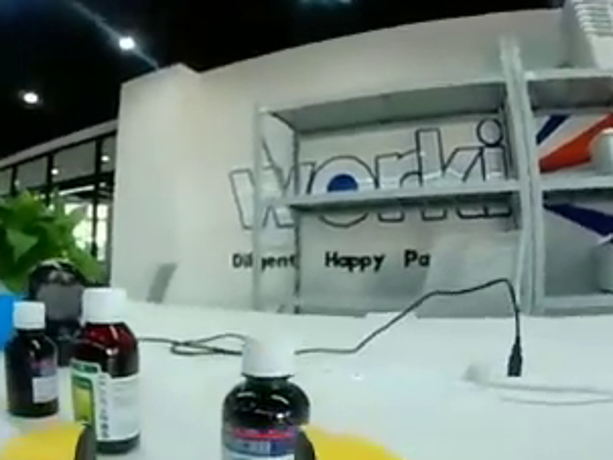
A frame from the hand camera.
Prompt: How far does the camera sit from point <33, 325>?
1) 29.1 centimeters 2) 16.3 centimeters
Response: 1

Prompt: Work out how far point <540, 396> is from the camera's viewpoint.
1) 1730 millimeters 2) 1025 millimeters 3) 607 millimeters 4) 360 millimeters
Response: 4

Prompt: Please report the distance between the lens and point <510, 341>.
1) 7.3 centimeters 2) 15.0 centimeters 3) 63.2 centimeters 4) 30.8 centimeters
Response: 3

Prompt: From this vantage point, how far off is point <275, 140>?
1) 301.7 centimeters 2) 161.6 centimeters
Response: 1

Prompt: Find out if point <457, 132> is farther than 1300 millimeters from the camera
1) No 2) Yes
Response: 2

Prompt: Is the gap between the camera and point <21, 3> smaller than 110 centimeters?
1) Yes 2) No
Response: 2

